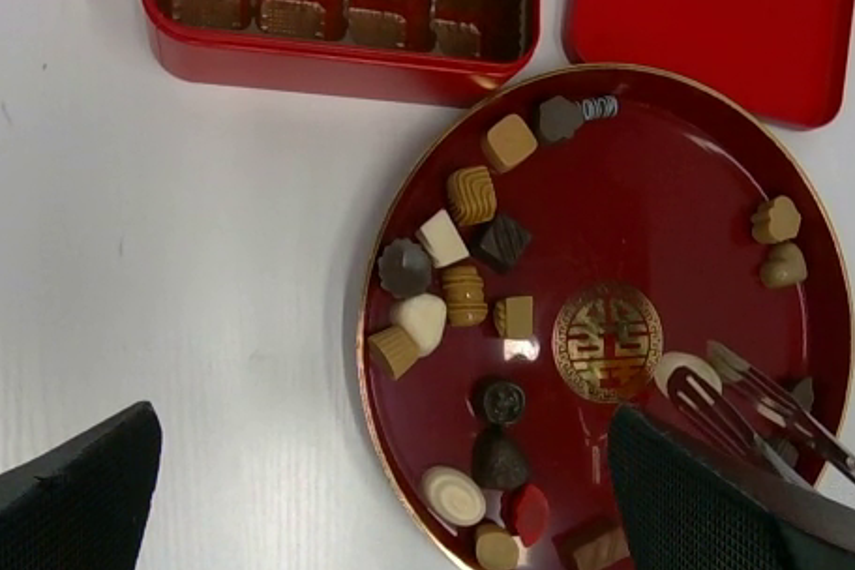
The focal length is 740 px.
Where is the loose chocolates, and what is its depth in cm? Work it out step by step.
Location: (471, 194)
Opposite edges: (464, 169), (479, 223)
Apparent size = sqrt((479 - 464)**2 + (223 - 169)**2) = 56 px
Real size ~ 2.9 cm
Depth = focal length * real size / apparent size = 740 * 2.9 / 56 = 38.3 cm
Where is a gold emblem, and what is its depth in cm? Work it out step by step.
Location: (606, 340)
Opposite edges: (608, 285), (608, 404)
Apparent size = 404 - 285 = 119 px
Real size ~ 6.8 cm
Depth = focal length * real size / apparent size = 740 * 6.8 / 119 = 42.3 cm
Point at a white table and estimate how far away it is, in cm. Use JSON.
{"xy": [79, 222], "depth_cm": 35.6}
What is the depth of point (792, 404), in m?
0.443
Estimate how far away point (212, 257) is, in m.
0.371
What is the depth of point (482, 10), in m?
0.387
